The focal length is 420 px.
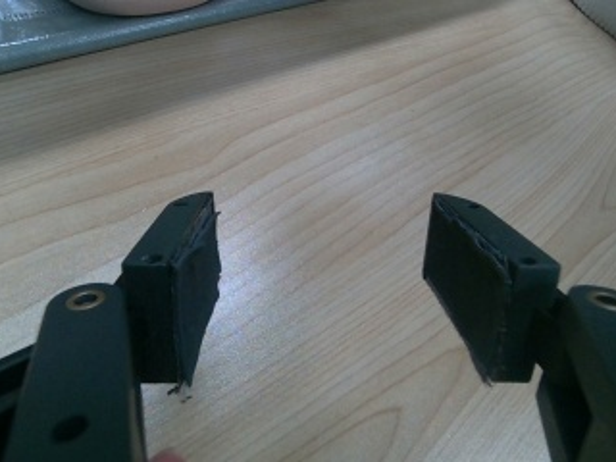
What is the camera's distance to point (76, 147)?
0.163 metres

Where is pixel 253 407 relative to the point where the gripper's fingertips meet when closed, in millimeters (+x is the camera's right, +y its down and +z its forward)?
(-20, 62, 28)

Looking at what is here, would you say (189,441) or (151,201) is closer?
(189,441)

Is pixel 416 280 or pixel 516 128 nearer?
pixel 416 280

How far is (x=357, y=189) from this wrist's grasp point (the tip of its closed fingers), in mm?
90

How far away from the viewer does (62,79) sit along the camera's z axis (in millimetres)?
177

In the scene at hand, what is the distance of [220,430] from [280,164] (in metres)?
0.110

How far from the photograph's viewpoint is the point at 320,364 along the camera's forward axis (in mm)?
149

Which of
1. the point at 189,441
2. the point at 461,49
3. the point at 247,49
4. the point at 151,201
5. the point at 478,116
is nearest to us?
the point at 189,441

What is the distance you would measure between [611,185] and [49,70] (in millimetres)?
306

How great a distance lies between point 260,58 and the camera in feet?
0.720

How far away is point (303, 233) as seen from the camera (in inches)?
6.85

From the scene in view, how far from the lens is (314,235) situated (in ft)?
0.574

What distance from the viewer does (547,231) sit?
217 mm

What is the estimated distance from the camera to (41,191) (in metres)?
0.150

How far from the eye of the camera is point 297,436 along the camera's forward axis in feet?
0.444

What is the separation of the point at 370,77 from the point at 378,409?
0.175m

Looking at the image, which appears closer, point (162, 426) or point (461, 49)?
point (162, 426)

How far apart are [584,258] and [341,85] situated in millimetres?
154

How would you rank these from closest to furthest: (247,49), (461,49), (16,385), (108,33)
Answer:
(16,385)
(108,33)
(247,49)
(461,49)

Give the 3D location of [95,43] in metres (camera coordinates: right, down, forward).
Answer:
(-0.097, -0.086, 0.187)

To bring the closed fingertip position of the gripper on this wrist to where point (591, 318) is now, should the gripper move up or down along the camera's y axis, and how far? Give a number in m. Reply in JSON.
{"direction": "down", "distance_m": 0.019}

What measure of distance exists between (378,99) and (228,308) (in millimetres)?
145

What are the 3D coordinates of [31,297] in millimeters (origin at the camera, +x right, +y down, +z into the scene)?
(-90, 22, 132)

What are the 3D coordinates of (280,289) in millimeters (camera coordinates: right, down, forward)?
(-11, 22, 159)

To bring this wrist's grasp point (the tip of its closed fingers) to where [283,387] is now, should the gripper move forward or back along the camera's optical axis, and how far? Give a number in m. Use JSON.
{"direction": "forward", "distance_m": 0.034}

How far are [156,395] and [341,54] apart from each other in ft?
0.657
